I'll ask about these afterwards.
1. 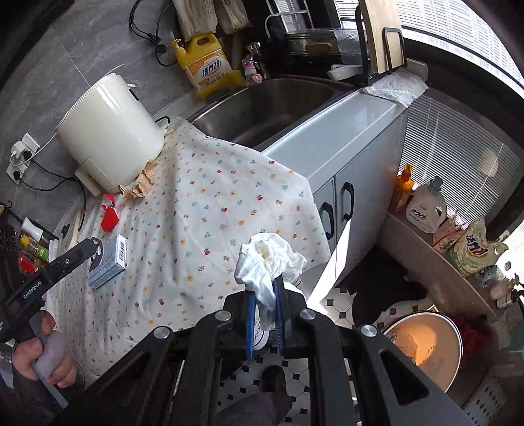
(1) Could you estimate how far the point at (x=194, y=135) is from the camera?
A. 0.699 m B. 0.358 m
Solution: B.
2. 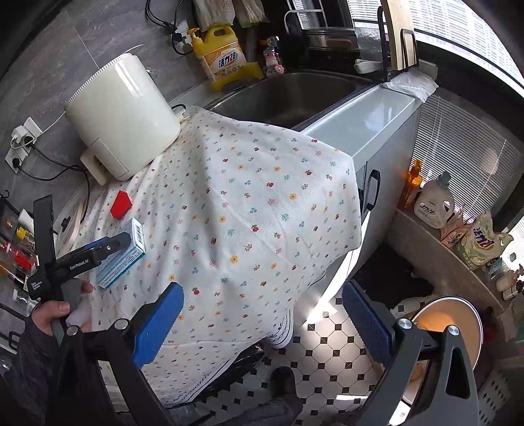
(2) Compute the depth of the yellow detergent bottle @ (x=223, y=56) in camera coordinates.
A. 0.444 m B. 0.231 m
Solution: A.
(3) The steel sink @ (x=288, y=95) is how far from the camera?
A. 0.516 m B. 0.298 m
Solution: A.
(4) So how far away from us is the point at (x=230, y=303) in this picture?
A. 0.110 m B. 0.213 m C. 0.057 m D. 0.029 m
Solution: B.
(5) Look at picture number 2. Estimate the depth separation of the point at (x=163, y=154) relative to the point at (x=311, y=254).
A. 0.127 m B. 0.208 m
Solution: A.
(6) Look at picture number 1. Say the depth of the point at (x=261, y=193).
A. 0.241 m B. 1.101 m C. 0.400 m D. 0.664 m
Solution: A.
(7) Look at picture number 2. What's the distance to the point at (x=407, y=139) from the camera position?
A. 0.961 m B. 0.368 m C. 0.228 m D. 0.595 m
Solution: B.
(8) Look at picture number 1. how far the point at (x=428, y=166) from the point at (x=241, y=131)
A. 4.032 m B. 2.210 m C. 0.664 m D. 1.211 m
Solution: C.
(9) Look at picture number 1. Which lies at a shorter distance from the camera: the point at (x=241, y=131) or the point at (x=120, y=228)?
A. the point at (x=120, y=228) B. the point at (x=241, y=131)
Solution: A.
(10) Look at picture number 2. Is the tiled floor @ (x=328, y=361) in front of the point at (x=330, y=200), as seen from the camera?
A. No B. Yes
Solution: A.
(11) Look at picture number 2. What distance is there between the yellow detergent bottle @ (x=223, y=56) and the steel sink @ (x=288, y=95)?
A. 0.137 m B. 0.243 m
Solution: B.
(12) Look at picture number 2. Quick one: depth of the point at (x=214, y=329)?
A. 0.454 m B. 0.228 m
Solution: B.
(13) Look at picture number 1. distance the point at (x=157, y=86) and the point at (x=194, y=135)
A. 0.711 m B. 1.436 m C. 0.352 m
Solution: C.
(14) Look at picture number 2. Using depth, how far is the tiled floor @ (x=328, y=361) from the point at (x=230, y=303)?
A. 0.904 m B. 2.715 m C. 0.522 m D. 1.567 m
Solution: A.
